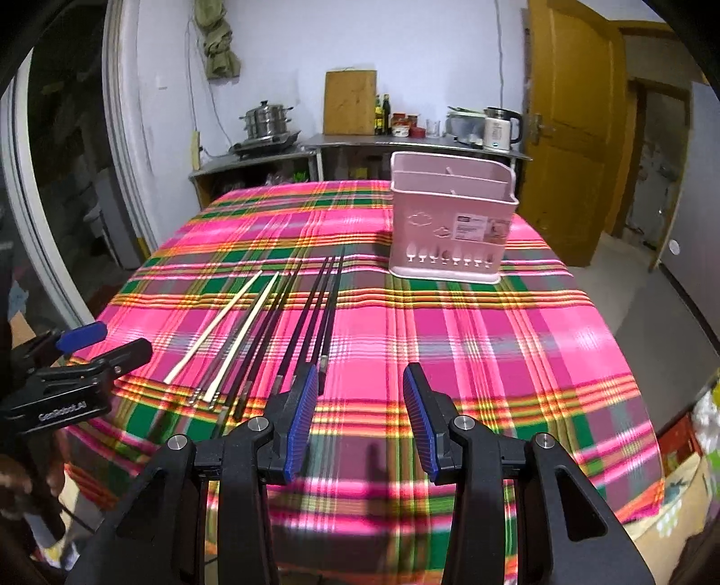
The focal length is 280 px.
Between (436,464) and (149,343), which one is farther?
(149,343)

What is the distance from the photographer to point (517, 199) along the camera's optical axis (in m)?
1.37

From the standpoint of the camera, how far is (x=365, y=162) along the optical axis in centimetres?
153.9

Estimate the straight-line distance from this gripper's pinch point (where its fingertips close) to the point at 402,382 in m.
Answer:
0.11

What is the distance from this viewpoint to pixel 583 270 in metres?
1.58

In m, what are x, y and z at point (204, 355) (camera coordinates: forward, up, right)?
(0.258, -0.056, -0.164)

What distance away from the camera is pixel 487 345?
255 mm

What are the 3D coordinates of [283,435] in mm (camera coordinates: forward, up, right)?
(73, -39, -22)

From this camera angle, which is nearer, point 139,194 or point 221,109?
point 139,194

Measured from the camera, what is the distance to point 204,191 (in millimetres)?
1366

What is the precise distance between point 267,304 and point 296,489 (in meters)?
0.21

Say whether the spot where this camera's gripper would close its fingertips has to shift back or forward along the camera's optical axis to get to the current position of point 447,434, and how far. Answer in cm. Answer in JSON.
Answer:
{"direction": "back", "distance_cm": 5.6}

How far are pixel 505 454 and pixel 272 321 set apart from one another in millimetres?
269

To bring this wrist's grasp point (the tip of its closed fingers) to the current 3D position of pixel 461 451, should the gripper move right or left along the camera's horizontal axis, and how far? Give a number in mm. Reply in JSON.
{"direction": "right", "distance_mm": 29}

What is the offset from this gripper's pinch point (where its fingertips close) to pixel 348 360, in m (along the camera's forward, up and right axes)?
(0.121, -0.017, -0.010)

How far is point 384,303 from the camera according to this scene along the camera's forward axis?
12.01 inches

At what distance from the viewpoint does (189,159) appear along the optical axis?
1.18m

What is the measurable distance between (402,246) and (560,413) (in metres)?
0.25

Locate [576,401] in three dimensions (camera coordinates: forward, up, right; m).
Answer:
(0.190, -0.094, 0.208)

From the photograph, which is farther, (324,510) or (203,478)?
(324,510)

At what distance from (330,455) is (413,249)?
0.24m

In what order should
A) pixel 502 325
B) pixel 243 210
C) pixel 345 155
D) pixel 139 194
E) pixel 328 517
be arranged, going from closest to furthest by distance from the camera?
pixel 328 517, pixel 502 325, pixel 243 210, pixel 139 194, pixel 345 155

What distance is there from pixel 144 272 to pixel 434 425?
1.742 feet

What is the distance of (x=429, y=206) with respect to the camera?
28.4 centimetres

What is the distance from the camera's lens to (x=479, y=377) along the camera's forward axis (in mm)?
226

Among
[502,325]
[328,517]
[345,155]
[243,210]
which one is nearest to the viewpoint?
[328,517]

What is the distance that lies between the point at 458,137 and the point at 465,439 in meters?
1.70
